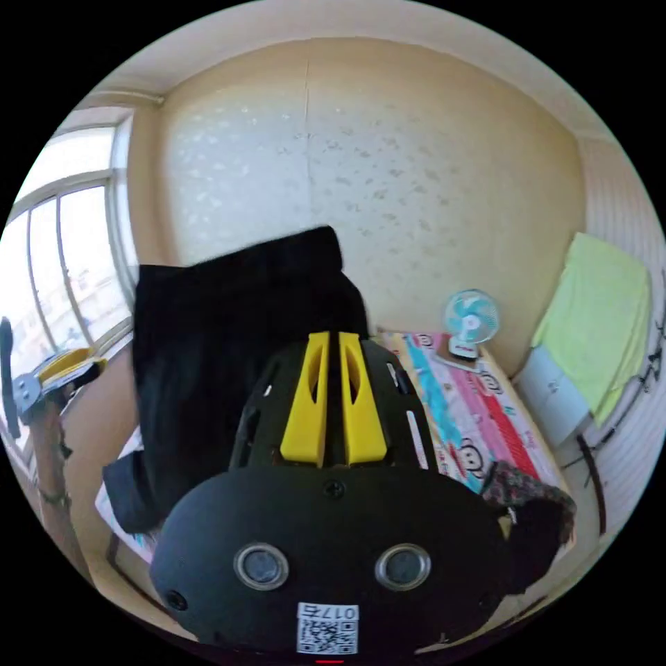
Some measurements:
Work out how far pixel (497, 425) is from the camera's viewpoint.
Somewhere near 69.9 centimetres.

As seen in the photo, which lies farther from the camera: pixel (282, 192) or pixel (420, 327)?
It would be pixel (420, 327).

What distance is there between pixel (216, 212) and pixel (419, 282)?
Straight line: 157.3 centimetres.

Kindly provide the distance between pixel (293, 182) and pixel (282, 192).
approx 10.0 centimetres

So how far away from us is pixel (202, 217) in this picture?
That's 113.5 centimetres.

In this picture, how far from the camera is pixel (293, 182)?
Pixel (293, 182) sits about 99.3 centimetres away.

